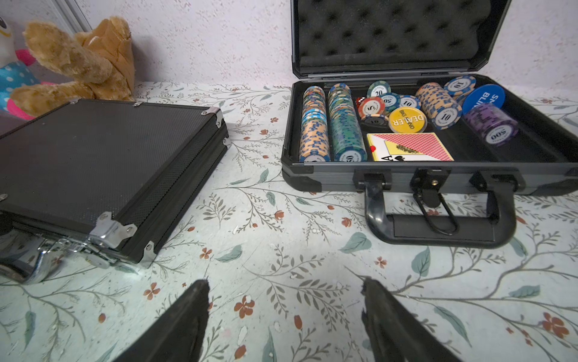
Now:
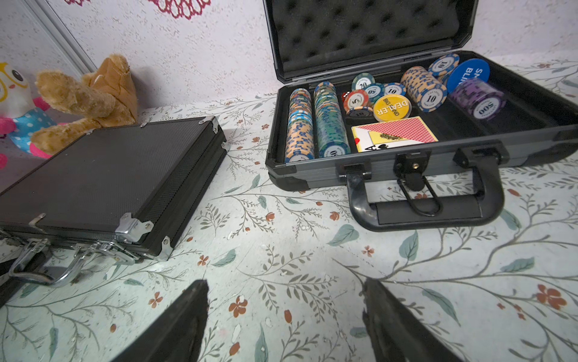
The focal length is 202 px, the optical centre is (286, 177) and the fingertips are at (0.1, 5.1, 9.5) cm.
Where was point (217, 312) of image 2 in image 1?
[221, 311]
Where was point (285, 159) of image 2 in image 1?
[300, 158]
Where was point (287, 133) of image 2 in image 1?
[302, 131]
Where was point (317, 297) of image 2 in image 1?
[328, 304]
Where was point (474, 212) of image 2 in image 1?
[487, 235]
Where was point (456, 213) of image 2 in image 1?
[470, 234]
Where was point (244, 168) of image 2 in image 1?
[251, 161]
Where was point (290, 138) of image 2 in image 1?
[306, 137]
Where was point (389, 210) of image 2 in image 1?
[405, 223]
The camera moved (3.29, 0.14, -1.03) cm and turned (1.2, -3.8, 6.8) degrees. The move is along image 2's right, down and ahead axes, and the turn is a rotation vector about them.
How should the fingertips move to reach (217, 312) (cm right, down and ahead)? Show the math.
Match in image 1: (221, 311)
Lens distortion: small
Without the rotation = (221, 311) rotated by (-1.2, 3.8, -6.8) degrees = (251, 321)
Parallax in x = 251 - 217 = 34 px
Pixels from centre = 251 - 286 = -35 px
Depth = (focal length * move right - pixels from centre * move ahead) / parallax = (202 * 3.29 - (-35) * (-1.03)) / 34 = (664.58 - 36.05) / 34 = 628.53 / 34 = 18.5 cm
Right of the camera ~ -6.3 cm
Down from the camera ~ 11.5 cm
From the fingertips = (right, down, depth) - fingertips = (-6.3, 11.5, 18.5) - (0.1, 5.1, 9.5) = (-6.4, 6.4, 9.0) cm
Is that point where the fingertips would close? no
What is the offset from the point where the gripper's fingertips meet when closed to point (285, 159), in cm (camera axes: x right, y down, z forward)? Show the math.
Match in image 1: (300, 158)
Lens distortion: small
Without the rotation = (300, 158) rotated by (-1.2, 3.8, -6.8) degrees = (311, 160)
Parallax in x = 311 - 285 = 26 px
Pixels from centre = 311 - 286 = 25 px
Depth = (focal length * move right - pixels from centre * move ahead) / parallax = (202 * 3.29 - 25 * (-1.03)) / 26 = (664.58 - (-25.75)) / 26 = 690.33 / 26 = 26.6 cm
Right of the camera ~ -0.1 cm
Down from the camera ~ -2.2 cm
From the fingertips = (right, down, depth) - fingertips = (-0.1, -2.2, 26.6) - (0.1, 5.1, 9.5) = (-0.2, -7.3, 17.1) cm
Is that point where the fingertips would close? no
